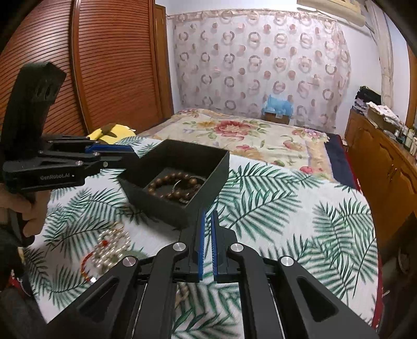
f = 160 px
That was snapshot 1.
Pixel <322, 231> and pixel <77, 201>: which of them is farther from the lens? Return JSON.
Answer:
{"estimate": "pixel <77, 201>"}
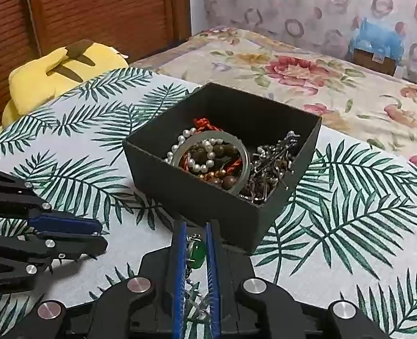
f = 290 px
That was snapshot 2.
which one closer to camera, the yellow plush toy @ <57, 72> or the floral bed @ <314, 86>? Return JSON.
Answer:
{"estimate": "yellow plush toy"}
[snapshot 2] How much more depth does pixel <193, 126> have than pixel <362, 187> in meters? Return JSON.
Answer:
{"estimate_m": 0.05}
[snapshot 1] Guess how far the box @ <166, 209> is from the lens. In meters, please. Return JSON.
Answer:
{"estimate_m": 0.18}
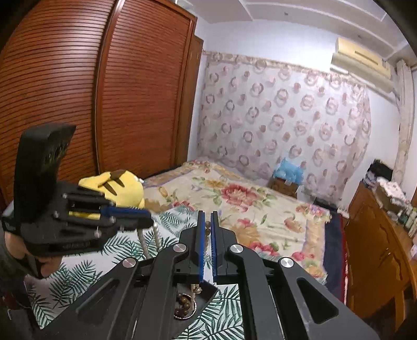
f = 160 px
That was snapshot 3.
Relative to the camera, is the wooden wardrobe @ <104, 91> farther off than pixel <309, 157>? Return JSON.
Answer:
{"estimate": false}
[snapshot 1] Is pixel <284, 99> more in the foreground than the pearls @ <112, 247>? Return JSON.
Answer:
{"estimate": false}
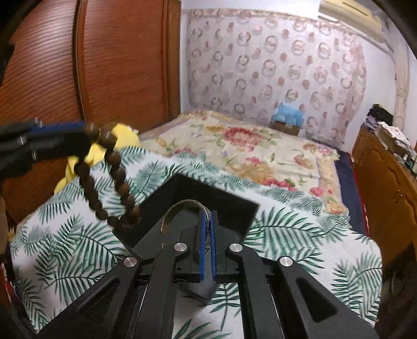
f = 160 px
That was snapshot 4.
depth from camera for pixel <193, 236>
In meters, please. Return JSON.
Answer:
{"estimate_m": 0.09}
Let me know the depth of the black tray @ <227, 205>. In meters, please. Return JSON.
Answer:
{"estimate_m": 0.21}
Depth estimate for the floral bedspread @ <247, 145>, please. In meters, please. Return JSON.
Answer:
{"estimate_m": 1.00}
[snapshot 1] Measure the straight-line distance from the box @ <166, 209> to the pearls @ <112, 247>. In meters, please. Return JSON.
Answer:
{"estimate_m": 0.10}
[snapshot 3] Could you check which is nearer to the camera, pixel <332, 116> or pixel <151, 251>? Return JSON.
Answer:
{"estimate": "pixel <151, 251>"}
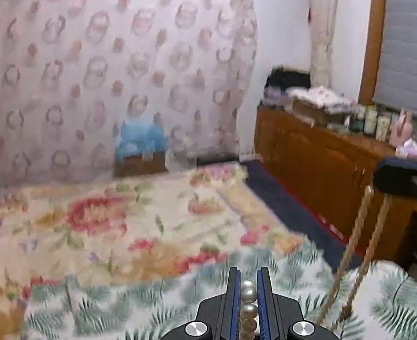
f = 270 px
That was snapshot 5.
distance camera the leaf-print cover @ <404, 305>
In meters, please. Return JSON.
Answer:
{"estimate_m": 0.31}
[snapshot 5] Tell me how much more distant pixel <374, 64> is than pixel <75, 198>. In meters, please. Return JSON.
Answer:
{"estimate_m": 0.45}
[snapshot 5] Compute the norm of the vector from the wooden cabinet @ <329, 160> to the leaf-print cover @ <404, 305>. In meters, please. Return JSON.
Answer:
{"estimate_m": 1.37}
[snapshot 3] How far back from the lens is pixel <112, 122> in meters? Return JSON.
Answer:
{"estimate_m": 0.82}
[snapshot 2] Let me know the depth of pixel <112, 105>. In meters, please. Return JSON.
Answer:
{"estimate_m": 0.39}
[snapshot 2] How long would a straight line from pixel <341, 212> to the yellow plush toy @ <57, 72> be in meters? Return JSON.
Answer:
{"estimate_m": 0.74}
